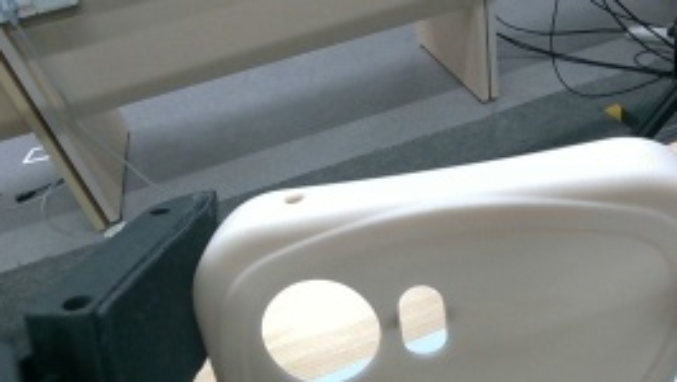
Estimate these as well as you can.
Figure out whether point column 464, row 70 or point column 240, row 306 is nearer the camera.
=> point column 240, row 306
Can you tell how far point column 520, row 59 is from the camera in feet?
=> 6.3
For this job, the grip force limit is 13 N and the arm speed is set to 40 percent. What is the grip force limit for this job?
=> 13 N
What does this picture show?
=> A smooth white case-like object with a round hole and an oval hole is up close beside a dark gripper part, with desk legs, a grey floor and black cables behind.
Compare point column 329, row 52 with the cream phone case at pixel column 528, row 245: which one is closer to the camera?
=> cream phone case at pixel column 528, row 245
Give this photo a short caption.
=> White case beside a dark gripper
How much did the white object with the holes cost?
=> Can't tell from the photo.
